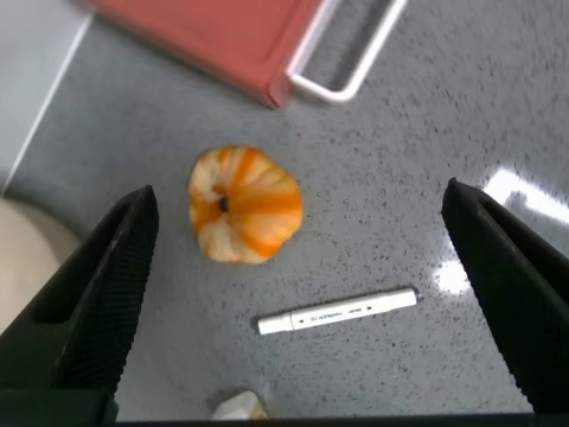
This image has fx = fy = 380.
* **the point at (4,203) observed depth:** 0.295 metres
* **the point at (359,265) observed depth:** 0.353 metres
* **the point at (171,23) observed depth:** 0.288 metres
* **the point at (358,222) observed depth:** 0.351 metres
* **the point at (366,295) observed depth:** 0.348 metres
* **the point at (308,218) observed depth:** 0.357 metres
